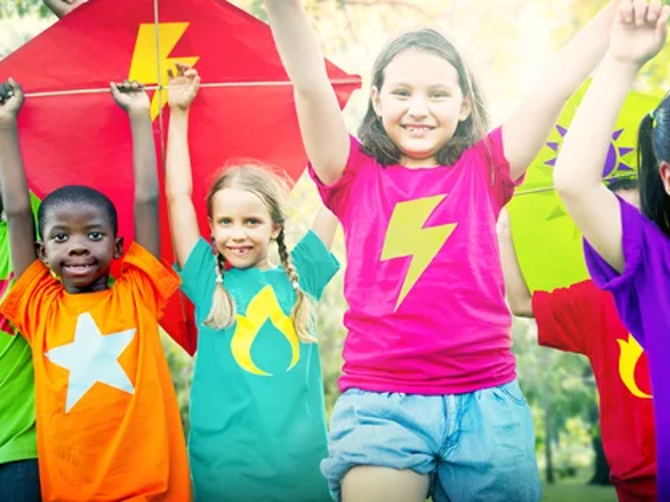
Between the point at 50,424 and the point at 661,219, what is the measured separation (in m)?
2.13

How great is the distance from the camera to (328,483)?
291cm

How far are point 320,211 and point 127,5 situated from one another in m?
1.10

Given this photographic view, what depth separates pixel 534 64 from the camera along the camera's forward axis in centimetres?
462

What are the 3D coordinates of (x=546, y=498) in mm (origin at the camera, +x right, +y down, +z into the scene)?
(1973, 2311, 8472)

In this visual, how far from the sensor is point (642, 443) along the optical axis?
310cm

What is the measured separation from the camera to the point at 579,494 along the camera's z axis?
351 inches

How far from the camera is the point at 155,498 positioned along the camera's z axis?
3139 millimetres

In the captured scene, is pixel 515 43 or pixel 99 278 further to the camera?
pixel 515 43

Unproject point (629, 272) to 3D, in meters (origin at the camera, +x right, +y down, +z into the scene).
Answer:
(0.84, 0.06, 2.57)

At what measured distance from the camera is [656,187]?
2783mm

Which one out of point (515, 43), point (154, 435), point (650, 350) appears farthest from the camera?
point (515, 43)

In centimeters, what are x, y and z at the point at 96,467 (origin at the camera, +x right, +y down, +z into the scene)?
(-80, 73, 314)

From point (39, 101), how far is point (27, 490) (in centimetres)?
145

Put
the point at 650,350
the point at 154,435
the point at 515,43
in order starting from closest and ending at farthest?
the point at 650,350
the point at 154,435
the point at 515,43

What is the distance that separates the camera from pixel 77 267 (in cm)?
330

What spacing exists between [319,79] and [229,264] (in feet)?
3.14

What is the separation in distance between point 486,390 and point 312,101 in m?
1.03

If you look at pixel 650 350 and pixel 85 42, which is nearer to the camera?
pixel 650 350

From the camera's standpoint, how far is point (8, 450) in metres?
3.25

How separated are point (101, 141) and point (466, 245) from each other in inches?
61.7

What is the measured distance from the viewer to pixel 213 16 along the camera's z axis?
11.8 ft

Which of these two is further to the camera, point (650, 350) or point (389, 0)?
point (389, 0)
